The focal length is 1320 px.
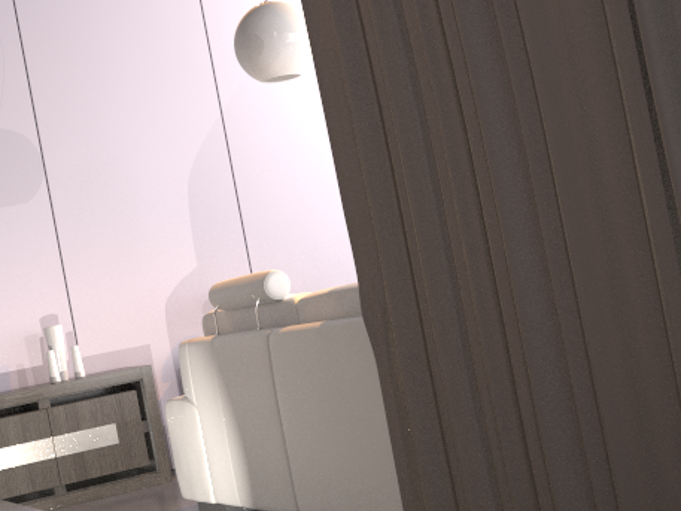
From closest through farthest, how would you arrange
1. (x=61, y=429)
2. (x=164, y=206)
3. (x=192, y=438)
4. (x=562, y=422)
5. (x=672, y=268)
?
1. (x=672, y=268)
2. (x=562, y=422)
3. (x=192, y=438)
4. (x=61, y=429)
5. (x=164, y=206)

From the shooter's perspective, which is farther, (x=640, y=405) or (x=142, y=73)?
(x=142, y=73)

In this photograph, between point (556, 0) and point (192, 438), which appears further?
point (192, 438)

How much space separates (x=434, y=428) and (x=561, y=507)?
1.06 ft

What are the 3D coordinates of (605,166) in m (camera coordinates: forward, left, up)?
(1.66, -0.32, 0.11)

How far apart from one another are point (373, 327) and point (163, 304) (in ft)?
14.9

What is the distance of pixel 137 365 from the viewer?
6.50 meters

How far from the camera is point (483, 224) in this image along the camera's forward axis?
1889 mm

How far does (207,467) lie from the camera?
15.7 ft

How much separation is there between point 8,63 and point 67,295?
3.85 feet

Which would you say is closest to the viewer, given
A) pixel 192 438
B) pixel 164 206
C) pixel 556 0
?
pixel 556 0

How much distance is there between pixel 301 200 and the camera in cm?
704

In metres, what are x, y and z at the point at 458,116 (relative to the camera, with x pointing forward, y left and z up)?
(1.90, -0.16, 0.20)

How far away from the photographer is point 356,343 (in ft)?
12.1

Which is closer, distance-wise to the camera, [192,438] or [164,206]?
[192,438]

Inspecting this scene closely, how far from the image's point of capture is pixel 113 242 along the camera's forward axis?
651 centimetres

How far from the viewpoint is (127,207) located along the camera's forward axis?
21.5 ft

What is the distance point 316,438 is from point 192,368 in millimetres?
911

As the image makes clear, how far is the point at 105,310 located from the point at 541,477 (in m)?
4.82

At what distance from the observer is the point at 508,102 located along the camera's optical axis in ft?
5.96

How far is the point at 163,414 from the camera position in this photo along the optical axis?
654cm

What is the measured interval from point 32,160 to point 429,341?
4637 mm

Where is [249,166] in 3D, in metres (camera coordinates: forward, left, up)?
(6.91, 0.48, 0.47)
